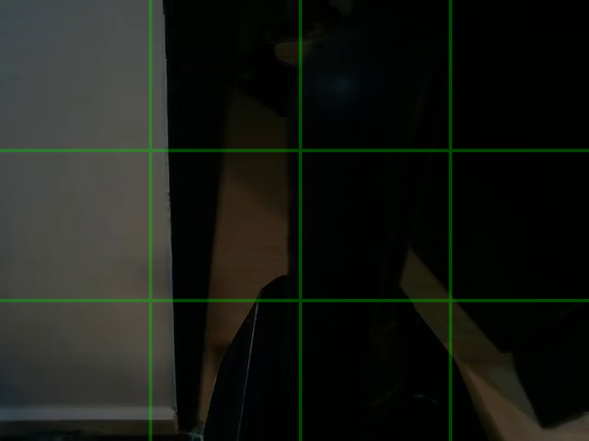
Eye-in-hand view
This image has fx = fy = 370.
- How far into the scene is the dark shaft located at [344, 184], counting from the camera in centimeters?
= 4.8
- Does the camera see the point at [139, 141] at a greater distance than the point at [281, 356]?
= yes
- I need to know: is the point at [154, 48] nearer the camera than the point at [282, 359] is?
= no
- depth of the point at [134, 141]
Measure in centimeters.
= 23.2
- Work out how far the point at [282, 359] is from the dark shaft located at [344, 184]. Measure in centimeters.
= 3.6
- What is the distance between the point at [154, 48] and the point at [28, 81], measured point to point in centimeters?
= 7.3
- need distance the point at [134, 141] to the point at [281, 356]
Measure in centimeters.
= 20.4
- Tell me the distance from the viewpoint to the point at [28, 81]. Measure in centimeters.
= 20.1
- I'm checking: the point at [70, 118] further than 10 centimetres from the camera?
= yes
